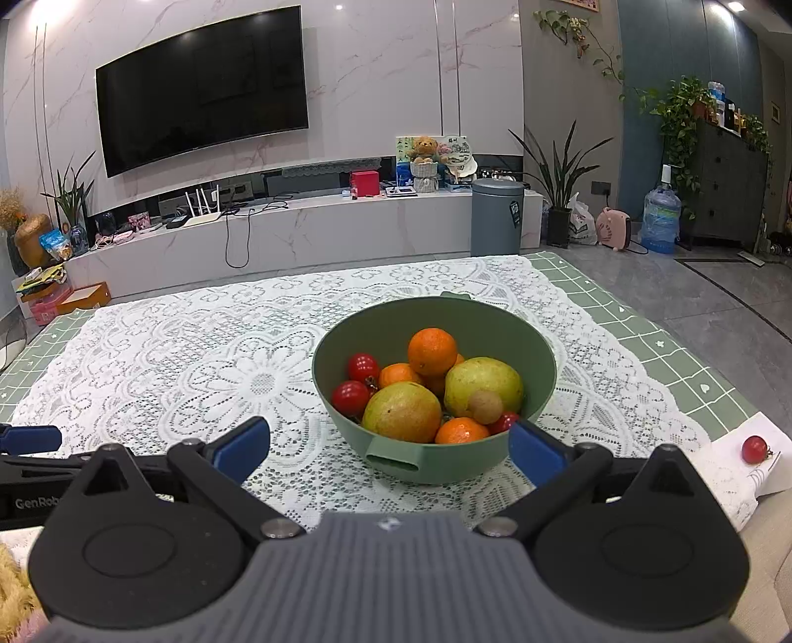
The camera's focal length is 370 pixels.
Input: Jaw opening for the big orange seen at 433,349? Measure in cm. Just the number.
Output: 4.4
